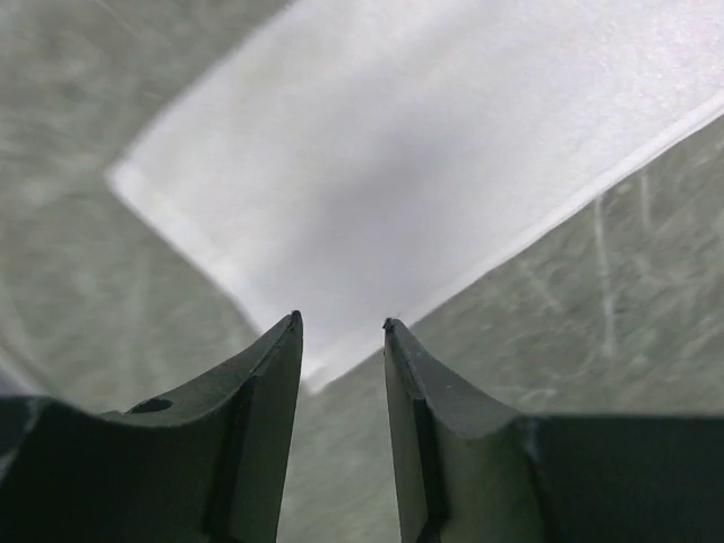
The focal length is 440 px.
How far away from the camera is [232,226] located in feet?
0.817

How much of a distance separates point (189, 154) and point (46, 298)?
4.83 inches

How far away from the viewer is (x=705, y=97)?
23.9 cm

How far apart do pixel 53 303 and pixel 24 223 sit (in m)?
0.048

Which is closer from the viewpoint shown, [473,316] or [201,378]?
[201,378]

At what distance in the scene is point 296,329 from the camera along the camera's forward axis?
0.445 feet

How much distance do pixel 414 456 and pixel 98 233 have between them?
0.243 m

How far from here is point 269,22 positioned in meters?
0.222

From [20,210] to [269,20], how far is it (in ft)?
0.561

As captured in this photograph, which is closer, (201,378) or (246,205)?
(201,378)

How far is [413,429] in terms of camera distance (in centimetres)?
7.1

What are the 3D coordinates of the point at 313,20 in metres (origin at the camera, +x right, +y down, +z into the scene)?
(-0.024, -0.128, 0.222)

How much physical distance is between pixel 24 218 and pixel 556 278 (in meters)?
0.311

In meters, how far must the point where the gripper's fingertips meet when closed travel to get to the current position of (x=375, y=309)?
0.121

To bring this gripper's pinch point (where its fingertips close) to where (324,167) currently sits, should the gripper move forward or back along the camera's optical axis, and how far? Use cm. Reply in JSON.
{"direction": "forward", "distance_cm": 9.2}

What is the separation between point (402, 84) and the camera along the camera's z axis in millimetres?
230

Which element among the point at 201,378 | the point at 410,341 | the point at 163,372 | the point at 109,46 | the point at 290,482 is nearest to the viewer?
the point at 201,378

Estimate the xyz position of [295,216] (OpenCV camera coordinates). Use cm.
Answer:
(-3.6, -3.2, 24.8)

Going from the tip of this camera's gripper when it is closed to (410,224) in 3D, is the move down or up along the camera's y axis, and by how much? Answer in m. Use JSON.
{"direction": "up", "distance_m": 0.046}

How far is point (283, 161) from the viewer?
23.9cm

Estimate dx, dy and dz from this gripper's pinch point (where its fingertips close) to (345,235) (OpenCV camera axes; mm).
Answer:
(-3, -40, 104)

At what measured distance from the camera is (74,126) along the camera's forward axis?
231 millimetres

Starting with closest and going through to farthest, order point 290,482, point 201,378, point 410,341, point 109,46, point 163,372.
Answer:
point 201,378 → point 410,341 → point 109,46 → point 163,372 → point 290,482

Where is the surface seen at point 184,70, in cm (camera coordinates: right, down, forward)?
(-9.1, -10.5, 22.6)

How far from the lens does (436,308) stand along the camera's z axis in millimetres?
274

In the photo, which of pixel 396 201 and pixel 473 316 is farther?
pixel 473 316

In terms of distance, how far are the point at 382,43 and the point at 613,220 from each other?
0.557 ft
